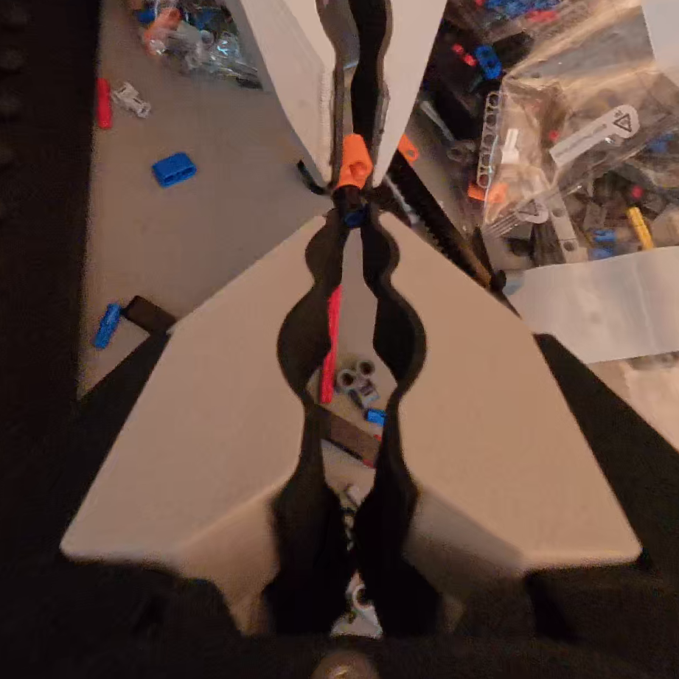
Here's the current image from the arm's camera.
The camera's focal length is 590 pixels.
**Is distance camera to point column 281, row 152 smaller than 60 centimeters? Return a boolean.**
true

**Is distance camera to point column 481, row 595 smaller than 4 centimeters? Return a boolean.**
false

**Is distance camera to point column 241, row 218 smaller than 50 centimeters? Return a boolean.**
true

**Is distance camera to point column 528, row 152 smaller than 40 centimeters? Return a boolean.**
true

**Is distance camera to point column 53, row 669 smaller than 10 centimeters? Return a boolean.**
true

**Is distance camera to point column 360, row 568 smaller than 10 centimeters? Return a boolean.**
false

